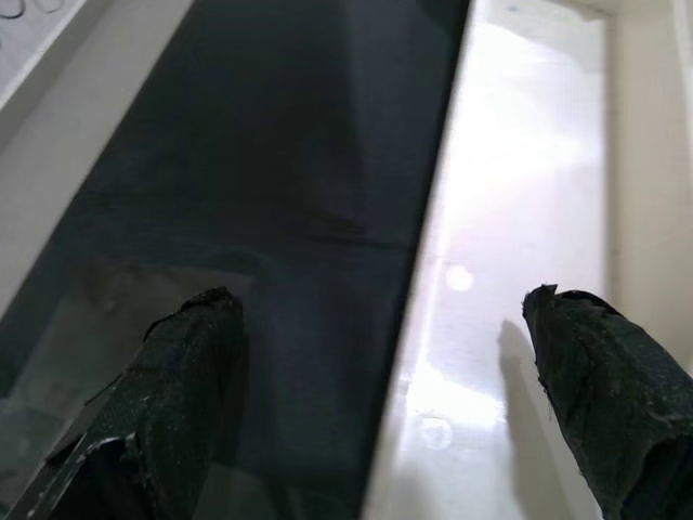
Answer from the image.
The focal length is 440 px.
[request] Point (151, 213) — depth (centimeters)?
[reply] 12.8 centimeters, roughly.
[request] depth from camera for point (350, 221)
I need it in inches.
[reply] I'd say 5.6 inches.
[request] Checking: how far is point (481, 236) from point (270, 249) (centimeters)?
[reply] It's about 6.5 centimeters.
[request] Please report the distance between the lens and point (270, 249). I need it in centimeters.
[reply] Around 12.7 centimeters.
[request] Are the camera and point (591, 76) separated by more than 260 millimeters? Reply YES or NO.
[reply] NO
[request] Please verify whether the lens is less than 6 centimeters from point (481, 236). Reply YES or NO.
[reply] NO
